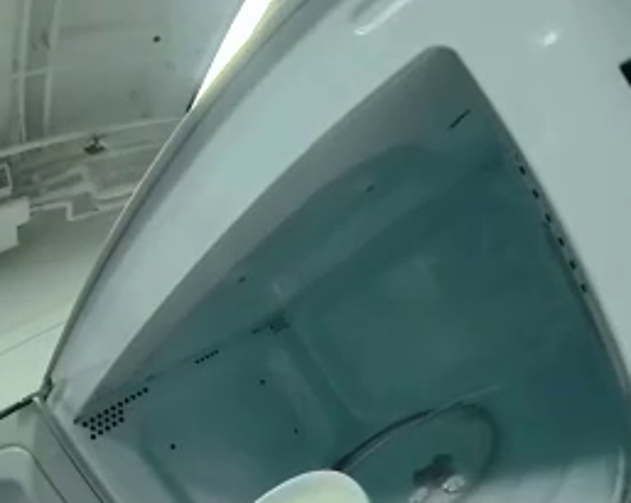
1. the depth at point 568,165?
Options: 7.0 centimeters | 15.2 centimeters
7.0 centimeters
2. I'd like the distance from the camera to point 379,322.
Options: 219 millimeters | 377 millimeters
377 millimeters
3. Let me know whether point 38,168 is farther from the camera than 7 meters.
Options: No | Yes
No
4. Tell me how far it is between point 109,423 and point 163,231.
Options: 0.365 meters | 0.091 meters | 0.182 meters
0.182 meters
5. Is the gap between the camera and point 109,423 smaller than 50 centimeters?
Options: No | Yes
Yes
